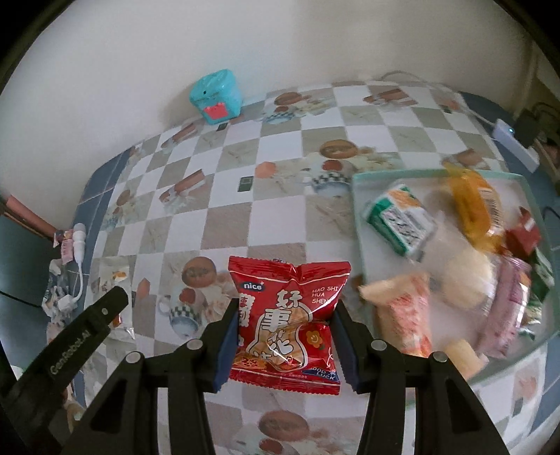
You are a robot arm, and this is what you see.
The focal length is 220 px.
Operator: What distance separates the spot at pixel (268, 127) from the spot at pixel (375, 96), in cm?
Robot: It's about 20.6 cm.
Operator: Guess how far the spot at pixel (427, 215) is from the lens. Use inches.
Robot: I'd estimate 7.0 in.
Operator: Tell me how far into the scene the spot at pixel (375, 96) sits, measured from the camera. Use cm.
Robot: Estimated at 31.1 cm.
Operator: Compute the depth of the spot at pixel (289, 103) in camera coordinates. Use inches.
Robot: Estimated at 13.9 in.
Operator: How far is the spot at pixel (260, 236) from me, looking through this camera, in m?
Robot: It's 0.244 m away.
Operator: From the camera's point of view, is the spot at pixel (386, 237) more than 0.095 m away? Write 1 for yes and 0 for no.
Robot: 1
